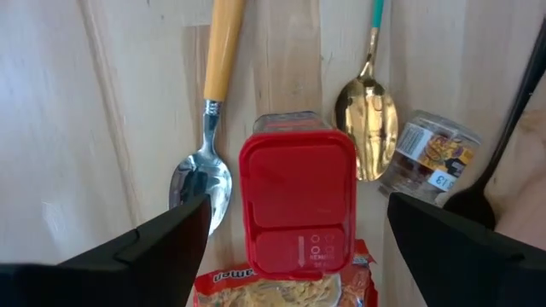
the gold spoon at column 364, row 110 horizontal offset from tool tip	42 mm to the right
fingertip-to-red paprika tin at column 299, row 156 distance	19 mm
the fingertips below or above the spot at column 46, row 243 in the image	above
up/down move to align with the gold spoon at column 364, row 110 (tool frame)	25 mm up
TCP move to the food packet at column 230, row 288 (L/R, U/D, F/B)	41 mm to the left, then 96 mm down, then 51 mm forward
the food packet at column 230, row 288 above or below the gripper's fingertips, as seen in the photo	below
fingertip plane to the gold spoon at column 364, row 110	66 mm
